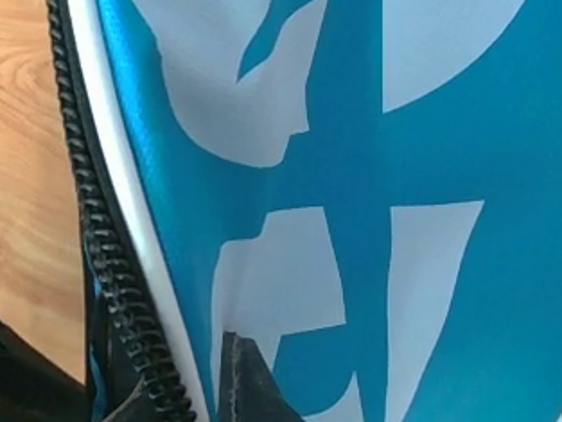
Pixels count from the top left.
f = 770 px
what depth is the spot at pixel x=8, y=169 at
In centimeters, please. 40.7 cm
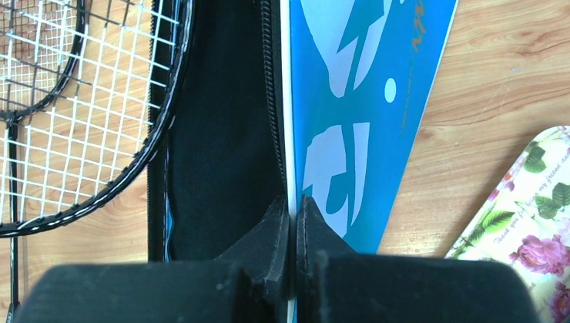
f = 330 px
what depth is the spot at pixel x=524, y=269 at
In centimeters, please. 24.8 cm
